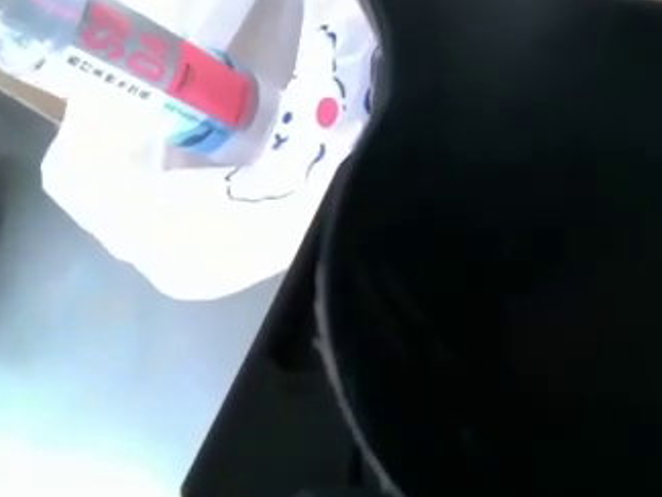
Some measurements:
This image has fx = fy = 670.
In the actual world, the surface at (78, 123) is how far from the surface at (31, 373) in metres?
=> 1.37 m
depth from camera for the surface at (204, 392)
(Unit: metres)
=> 1.33 m
Find the real distance, not the image one, between the surface at (204, 392) and the surface at (290, 139). (Unit: metres)
=> 1.09 m
Along the optical axis, what's the offset from the surface at (290, 139) to the surface at (31, 373) in metres?
=> 1.31 m
How far from the camera would you say the surface at (233, 119) is in metres?
=> 0.37 m
Could you tell me how far apart the surface at (233, 119) and the surface at (64, 416) really are in metres?
=> 1.32 m
How far off is the surface at (64, 416) from whoever took this picture in metres?
=> 1.52 m
Does the surface at (47, 455) appear closer to the camera than the surface at (78, 123) in this picture? Yes or no?
=> no
